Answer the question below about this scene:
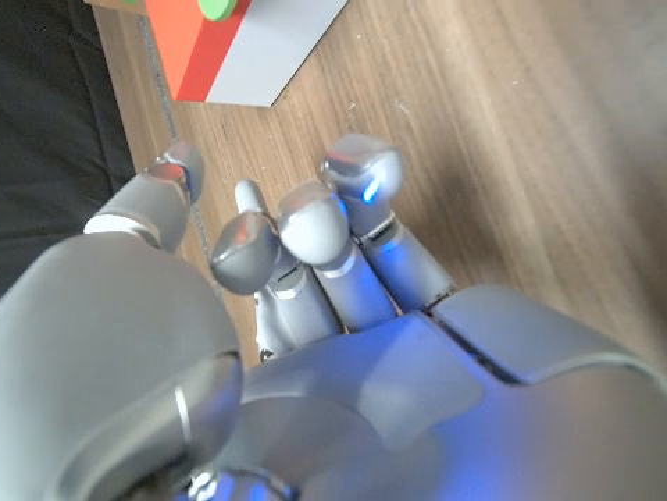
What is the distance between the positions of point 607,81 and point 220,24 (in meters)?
0.169

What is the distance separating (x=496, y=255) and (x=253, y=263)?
127 mm

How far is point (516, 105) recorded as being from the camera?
14.5 cm

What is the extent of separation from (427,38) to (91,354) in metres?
0.183

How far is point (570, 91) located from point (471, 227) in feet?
0.192

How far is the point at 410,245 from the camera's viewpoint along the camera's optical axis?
9.7 cm

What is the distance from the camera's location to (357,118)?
0.655 ft

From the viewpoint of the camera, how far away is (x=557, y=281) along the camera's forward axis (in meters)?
0.147

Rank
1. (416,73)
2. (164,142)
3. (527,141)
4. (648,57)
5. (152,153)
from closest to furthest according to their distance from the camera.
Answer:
(648,57)
(527,141)
(416,73)
(164,142)
(152,153)

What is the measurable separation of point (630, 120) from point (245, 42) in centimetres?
17.7

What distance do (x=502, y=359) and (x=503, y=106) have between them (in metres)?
0.117

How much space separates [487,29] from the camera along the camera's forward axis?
0.484 feet

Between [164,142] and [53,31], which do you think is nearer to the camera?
[164,142]

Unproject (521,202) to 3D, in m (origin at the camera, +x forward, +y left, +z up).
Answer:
(0.150, -0.079, 0.019)

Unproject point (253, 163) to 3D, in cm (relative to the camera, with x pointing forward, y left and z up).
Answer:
(28.9, 7.8, 7.6)

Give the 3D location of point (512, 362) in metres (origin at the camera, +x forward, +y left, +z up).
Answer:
(0.067, -0.034, -0.020)

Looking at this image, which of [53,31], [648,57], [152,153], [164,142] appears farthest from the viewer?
[53,31]

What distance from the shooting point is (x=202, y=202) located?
0.389 m

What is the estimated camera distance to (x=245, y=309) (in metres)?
0.344

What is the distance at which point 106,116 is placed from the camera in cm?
60.6

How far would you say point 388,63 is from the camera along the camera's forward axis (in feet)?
0.590

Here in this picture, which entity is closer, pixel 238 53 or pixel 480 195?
pixel 480 195

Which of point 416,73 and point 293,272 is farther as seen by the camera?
point 416,73
